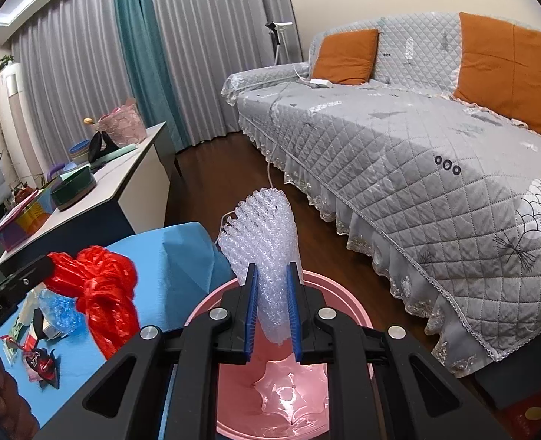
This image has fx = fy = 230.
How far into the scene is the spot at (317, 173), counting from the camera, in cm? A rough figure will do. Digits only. 68
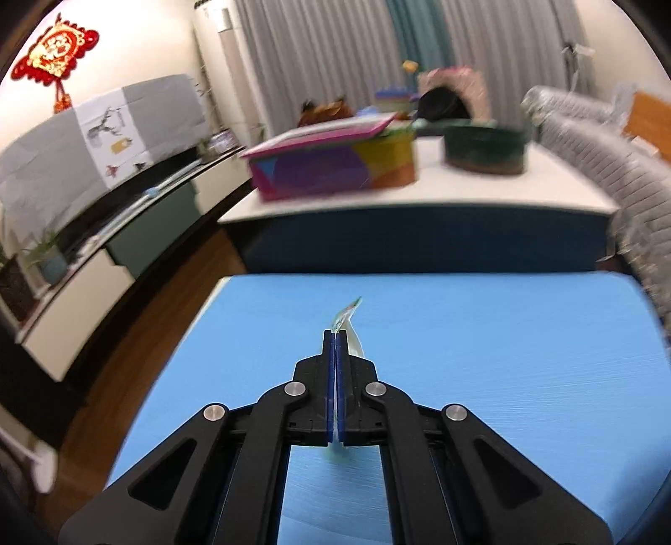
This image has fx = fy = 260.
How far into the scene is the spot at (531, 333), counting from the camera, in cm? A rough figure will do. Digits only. 22
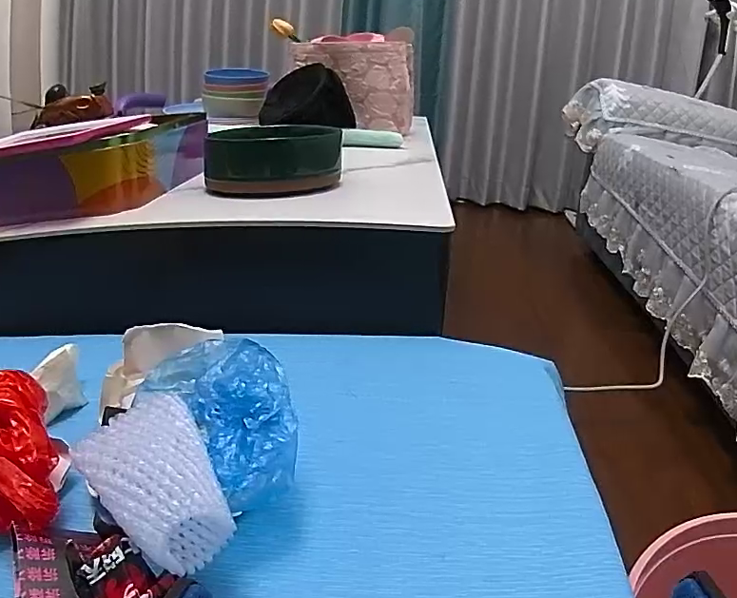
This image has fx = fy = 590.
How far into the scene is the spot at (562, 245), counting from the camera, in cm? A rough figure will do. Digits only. 191
